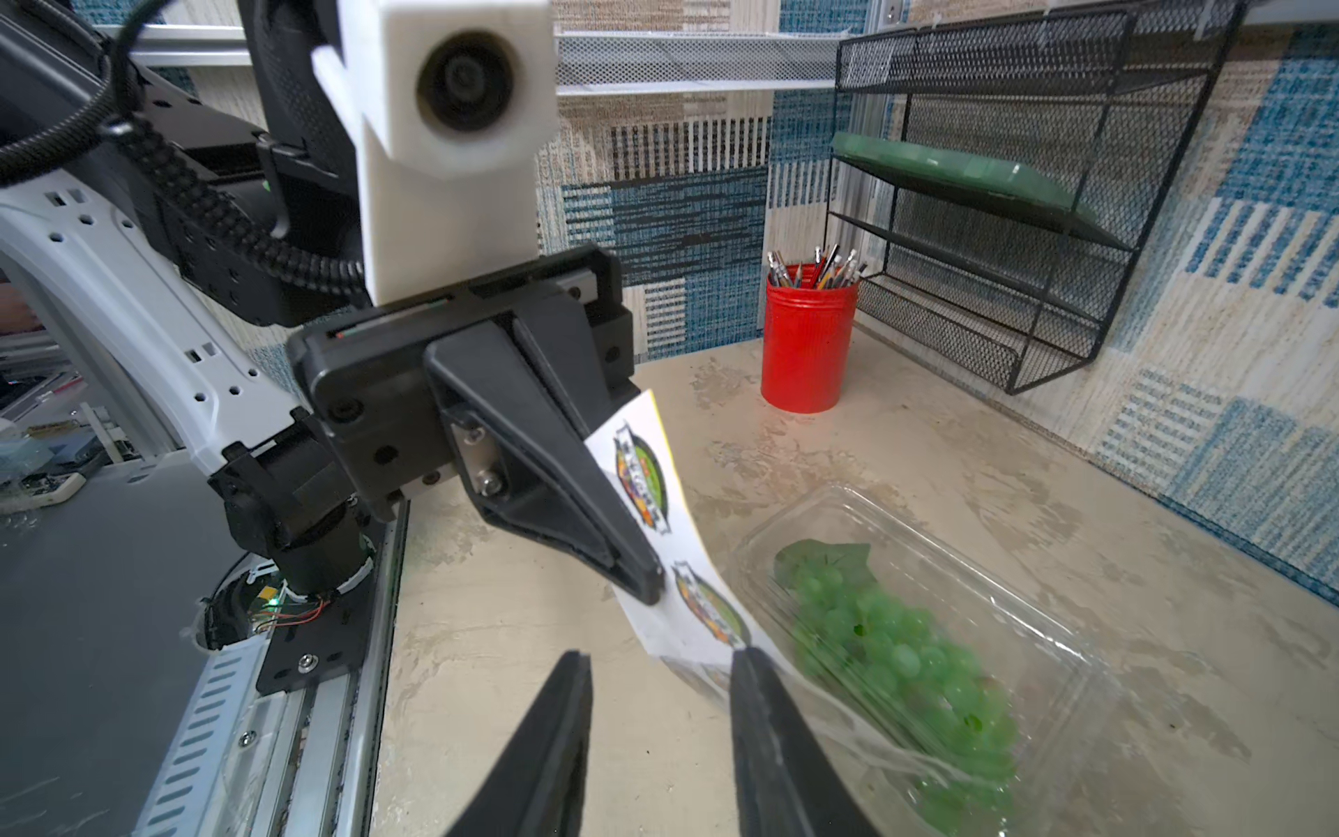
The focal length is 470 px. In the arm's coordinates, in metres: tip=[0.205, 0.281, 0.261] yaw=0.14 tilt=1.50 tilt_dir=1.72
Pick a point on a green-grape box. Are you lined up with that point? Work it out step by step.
Green-grape box: pixel (983, 690)
Where the gripper would land, going straight down: below the picture
Offset right in the picture ≈ 0.189 m
Offset up in the picture ≈ 0.115 m
Picture right, in the arm's axes = (cos(yaw), sin(yaw)) = (cos(0.14), sin(0.14)) = (0.990, 0.140)
Picture up, in the arm's axes = (-sin(yaw), cos(yaw)) = (-0.140, 0.990)
Move = offset right × picture right + offset up × picture up = 0.189 × (0.990, 0.140) + 0.115 × (-0.140, 0.990) = (0.171, 0.140) m
New position = tip + move = (0.205, 0.281) + (0.171, 0.140) = (0.376, 0.421) m
Length of the move = √(0.171² + 0.140²) = 0.221 m
Lined up (within 0.02 m)? 0.221 ≥ 0.02, so no
